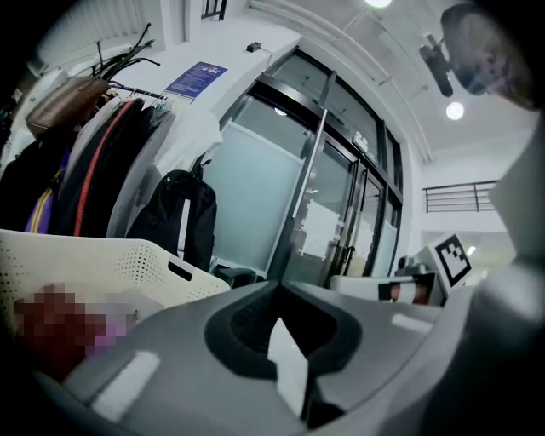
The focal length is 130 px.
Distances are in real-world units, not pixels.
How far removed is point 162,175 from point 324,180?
1.433m

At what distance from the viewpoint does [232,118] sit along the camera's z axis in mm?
1067

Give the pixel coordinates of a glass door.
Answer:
(280, 197)

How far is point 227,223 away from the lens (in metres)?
1.048

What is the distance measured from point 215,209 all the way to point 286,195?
0.817 meters

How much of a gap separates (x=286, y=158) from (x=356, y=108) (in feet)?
8.581

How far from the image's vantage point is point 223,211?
1036 mm

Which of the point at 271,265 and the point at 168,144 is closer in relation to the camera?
the point at 168,144

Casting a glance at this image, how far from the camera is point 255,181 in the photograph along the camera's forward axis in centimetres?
113.5

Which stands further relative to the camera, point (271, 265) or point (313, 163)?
point (313, 163)

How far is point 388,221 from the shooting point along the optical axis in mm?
2155

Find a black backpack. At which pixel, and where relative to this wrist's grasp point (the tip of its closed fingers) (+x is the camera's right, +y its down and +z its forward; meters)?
[174,216], offset (-0.396, -0.057, 0.307)

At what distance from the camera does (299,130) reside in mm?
1370

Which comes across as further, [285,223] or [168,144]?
[285,223]

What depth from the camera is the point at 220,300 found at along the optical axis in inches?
2.61

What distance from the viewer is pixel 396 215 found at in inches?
90.53

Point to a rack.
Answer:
(136, 90)

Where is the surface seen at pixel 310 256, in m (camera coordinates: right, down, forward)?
(0.363, 0.417, 1.312)

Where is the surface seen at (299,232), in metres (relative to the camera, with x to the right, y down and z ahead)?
(0.228, 0.143, 1.256)

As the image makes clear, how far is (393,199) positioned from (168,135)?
3502mm
